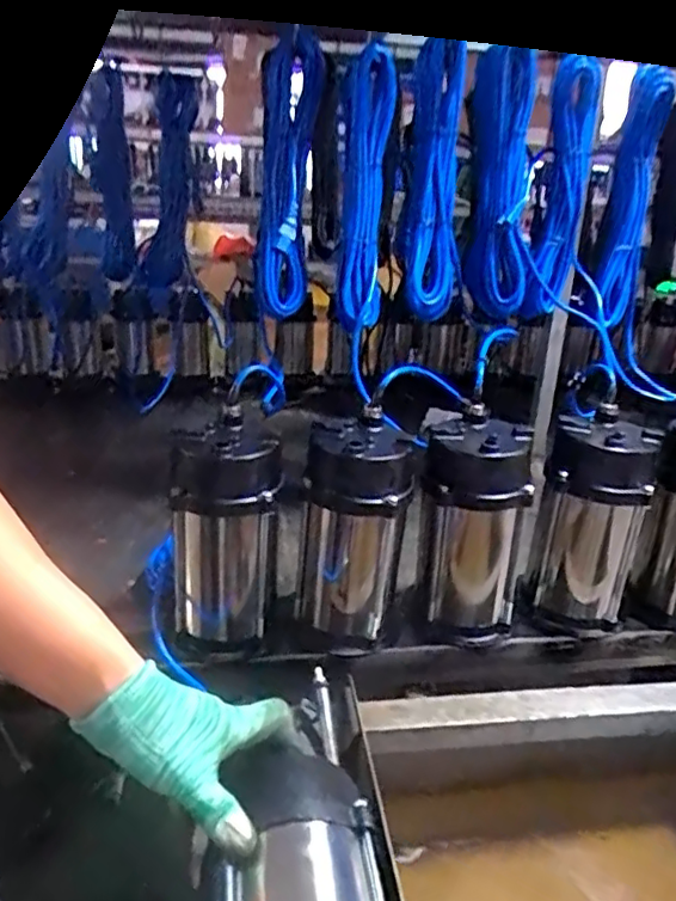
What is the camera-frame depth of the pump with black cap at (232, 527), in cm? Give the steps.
Opposite edges: (227, 404), (227, 654)
Actual size across the line of sight ≈ 28.6 cm
Size in the image = 654 − 404 = 250 px
Focal length ≈ 690 px
Distance from the camera = focal length × actual size / size in the image = 690 × 28.6 / 250 = 78.9 cm
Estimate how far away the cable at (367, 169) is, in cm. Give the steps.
Opposite edges: (374, 41), (352, 331)
Actual size across the line of sight ≈ 40.8 cm
Size in the image = √((374 − 352)² + (331 − 41)²) = 291 px
Distance from the camera = focal length × actual size / size in the image = 690 × 40.8 / 291 = 96.7 cm
